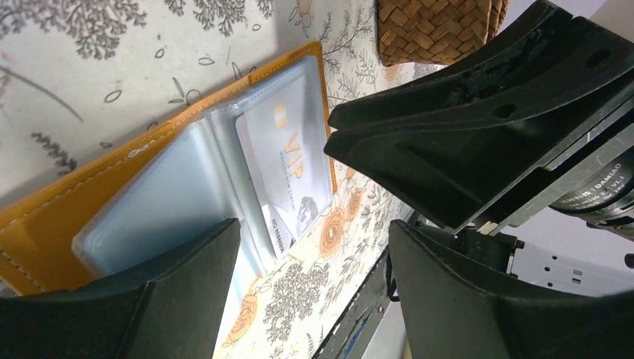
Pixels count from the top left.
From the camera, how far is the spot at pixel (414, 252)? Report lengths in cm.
10.9 centimetres
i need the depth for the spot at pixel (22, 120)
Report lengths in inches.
3.1 inches
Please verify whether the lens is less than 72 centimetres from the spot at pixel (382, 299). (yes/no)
yes
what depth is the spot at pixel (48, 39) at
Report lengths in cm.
8.0 centimetres
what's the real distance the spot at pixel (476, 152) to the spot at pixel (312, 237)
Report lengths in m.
0.123 metres
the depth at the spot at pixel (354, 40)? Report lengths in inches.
8.8 inches
